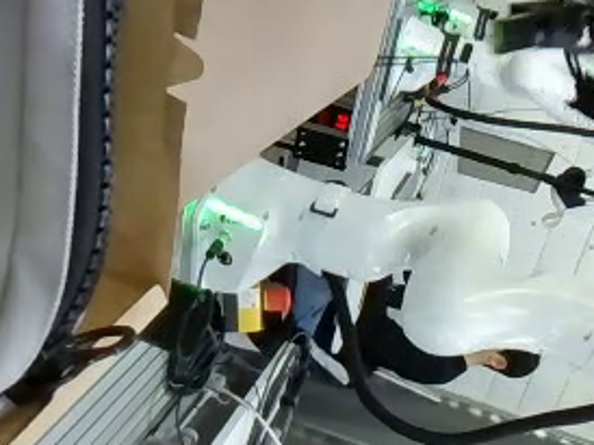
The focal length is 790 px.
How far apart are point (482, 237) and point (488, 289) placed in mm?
68

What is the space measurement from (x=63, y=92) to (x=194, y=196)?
0.384 meters

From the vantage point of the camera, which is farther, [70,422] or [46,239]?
[70,422]

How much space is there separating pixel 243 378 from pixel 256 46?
847mm

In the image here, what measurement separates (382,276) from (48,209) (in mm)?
772

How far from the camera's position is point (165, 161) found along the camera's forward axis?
370 mm

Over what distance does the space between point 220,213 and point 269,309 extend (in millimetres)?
246

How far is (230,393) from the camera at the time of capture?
1254mm

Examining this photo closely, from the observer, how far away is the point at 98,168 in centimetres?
25.8

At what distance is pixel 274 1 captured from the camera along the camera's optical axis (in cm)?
63.8

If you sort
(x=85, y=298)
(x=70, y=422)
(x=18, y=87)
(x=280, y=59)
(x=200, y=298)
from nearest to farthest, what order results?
1. (x=18, y=87)
2. (x=85, y=298)
3. (x=280, y=59)
4. (x=70, y=422)
5. (x=200, y=298)

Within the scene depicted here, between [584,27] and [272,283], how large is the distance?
2.856 feet

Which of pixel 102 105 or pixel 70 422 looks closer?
pixel 102 105

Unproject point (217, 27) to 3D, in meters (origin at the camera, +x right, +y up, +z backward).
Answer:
(-0.056, 0.140, -0.550)

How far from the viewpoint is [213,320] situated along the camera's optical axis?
1.127m

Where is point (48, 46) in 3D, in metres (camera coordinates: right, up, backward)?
(-0.073, 0.053, -0.222)

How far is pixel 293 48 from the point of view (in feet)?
2.375

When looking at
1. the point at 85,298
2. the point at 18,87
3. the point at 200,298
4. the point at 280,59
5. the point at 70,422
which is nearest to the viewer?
the point at 18,87

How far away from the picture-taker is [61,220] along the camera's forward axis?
0.247 m

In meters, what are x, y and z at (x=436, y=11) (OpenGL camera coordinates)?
(0.423, 0.652, -2.341)

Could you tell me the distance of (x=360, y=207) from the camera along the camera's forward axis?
98.3cm

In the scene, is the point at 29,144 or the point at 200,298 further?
the point at 200,298

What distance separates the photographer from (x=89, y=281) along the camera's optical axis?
28.2 cm
